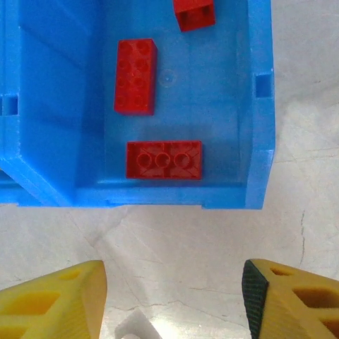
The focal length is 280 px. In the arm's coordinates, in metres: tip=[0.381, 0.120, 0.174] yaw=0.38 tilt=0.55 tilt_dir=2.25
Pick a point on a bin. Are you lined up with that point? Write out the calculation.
Bin: pixel (258, 106)
Where the gripper would land: (206, 220)
Error right in the picture ~ 0.035 m
Error up in the picture ~ 0.069 m
Picture right, in the arm's axes = (cos(yaw), sin(yaw)) = (cos(0.38), sin(0.38)) = (0.929, 0.371)
Picture up, in the arm's axes = (-sin(yaw), cos(yaw)) = (-0.371, 0.929)
Move = error right * picture right + error up * picture up = 0.035 * (0.929, 0.371) + 0.069 * (-0.371, 0.929) = (0.007, 0.077) m
Target = tip + move = (0.381, 0.120) + (0.007, 0.077) = (0.388, 0.197) m
Length of the move = sqrt(0.007**2 + 0.077**2) = 0.077 m
Lined up (within 0.02 m)? 0.077 >= 0.02, so no
